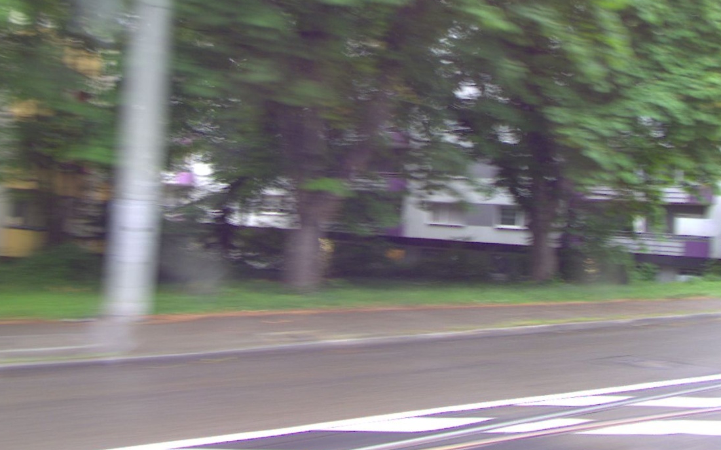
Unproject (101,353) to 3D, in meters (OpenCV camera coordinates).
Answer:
(-3.37, 1.61, 8.06)

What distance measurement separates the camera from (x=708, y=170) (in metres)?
20.4

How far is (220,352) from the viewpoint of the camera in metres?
8.69

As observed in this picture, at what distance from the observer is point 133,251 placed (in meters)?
10.5

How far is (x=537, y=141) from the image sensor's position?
22335mm

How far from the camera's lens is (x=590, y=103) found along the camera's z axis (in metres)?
18.9

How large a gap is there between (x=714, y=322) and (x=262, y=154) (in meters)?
11.9

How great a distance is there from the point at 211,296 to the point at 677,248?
29.5 m

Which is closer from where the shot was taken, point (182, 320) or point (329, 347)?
point (329, 347)

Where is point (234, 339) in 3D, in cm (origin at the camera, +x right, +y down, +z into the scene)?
(-187, 163, 934)

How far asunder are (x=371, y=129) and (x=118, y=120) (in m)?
5.66

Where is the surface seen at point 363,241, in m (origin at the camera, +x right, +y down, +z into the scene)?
(0.10, 0.81, 33.41)

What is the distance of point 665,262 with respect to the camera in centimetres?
3575

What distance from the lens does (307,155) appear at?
44.4 feet

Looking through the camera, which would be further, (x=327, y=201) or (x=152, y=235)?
(x=152, y=235)

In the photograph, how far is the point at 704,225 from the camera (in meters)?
34.7

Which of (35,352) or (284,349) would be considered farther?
(284,349)

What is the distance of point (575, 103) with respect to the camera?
1864cm

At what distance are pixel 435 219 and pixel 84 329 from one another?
32122mm

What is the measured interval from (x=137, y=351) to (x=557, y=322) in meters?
8.72

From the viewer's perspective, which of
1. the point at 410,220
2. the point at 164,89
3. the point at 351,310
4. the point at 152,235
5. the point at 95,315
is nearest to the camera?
the point at 95,315

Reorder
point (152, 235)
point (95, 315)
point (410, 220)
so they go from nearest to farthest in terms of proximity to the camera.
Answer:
point (95, 315), point (152, 235), point (410, 220)

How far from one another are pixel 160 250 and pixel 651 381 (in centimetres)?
1568
